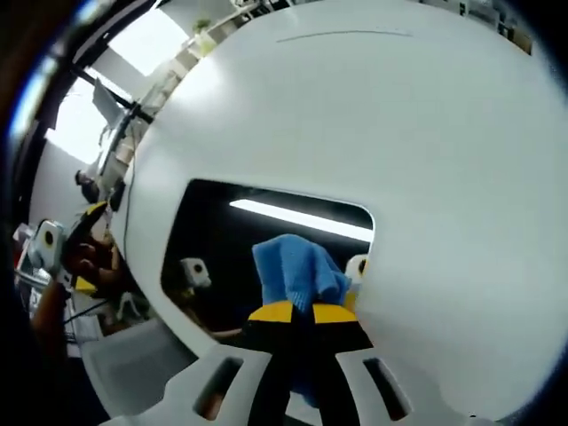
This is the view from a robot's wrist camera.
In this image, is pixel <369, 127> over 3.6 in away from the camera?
Yep
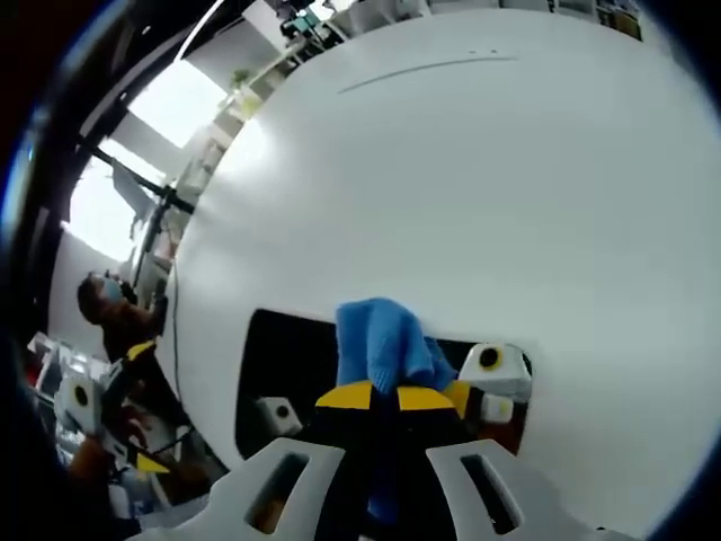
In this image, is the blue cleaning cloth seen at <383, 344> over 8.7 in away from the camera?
Nope
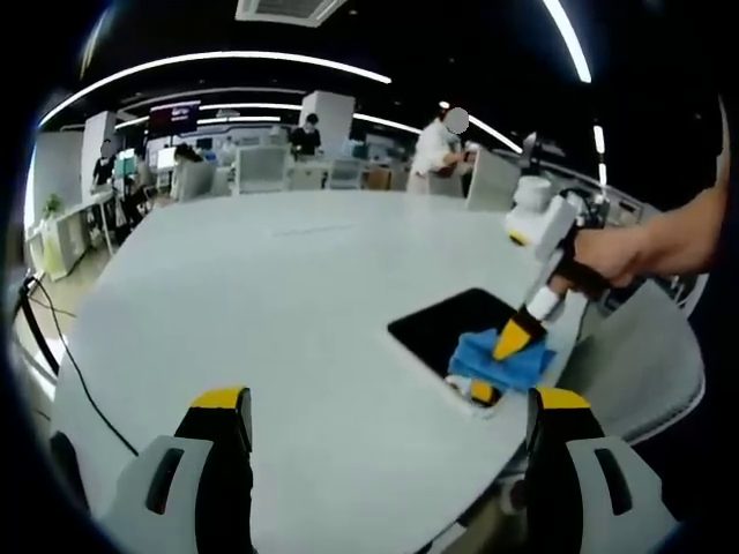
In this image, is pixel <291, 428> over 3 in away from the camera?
Yep
